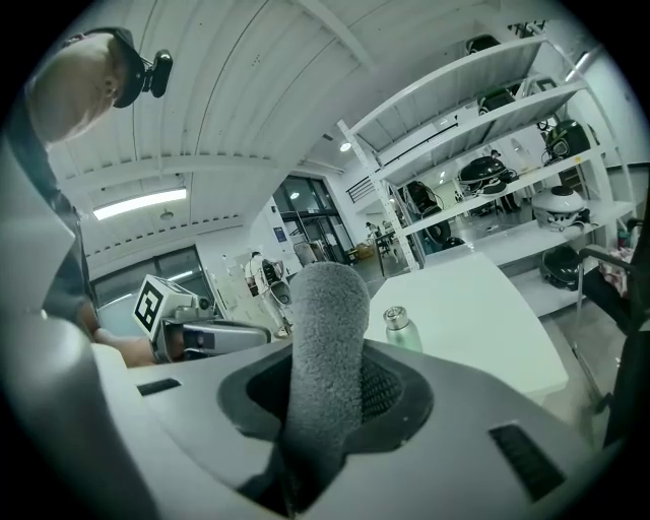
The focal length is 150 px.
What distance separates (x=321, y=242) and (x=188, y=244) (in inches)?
161.11

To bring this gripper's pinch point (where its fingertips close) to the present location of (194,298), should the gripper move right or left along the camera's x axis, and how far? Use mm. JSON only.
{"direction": "left", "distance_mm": 189}

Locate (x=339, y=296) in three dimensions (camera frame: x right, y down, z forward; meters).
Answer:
(0.006, 0.018, 0.077)

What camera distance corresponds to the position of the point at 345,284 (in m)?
0.081

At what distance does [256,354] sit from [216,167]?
238.6cm

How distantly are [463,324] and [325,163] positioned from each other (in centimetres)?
751.9

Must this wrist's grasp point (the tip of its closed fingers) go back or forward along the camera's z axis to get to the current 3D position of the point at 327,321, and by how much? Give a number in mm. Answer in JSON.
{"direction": "back", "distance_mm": 35}

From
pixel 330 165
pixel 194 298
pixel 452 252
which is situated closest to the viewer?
pixel 194 298

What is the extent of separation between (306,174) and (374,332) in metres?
6.757

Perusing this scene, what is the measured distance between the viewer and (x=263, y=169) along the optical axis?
211.0 centimetres

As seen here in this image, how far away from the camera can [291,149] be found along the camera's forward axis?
2.006 m

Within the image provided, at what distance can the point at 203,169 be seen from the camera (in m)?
1.432

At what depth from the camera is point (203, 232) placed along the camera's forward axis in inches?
111.28

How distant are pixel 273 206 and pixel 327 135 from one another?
325.6cm

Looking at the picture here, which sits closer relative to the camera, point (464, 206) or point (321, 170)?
point (464, 206)

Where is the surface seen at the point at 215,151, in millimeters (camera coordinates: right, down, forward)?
(-1440, -1423, 1477)

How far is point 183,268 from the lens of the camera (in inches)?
104.59

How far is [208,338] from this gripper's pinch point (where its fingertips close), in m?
0.124

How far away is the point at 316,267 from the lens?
87mm

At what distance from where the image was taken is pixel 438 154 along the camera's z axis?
0.903m

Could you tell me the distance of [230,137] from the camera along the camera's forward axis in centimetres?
139.9

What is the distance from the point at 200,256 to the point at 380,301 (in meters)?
3.602

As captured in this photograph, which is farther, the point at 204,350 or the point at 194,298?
the point at 194,298

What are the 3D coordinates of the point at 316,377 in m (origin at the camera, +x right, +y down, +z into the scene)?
(-0.005, 0.055, 0.063)

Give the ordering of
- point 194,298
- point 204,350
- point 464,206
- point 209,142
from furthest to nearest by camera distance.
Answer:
point 209,142, point 464,206, point 194,298, point 204,350

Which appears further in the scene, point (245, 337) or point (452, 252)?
point (452, 252)

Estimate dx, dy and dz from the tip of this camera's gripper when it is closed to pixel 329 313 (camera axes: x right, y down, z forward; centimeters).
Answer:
(0.8, -2.8, -3.3)
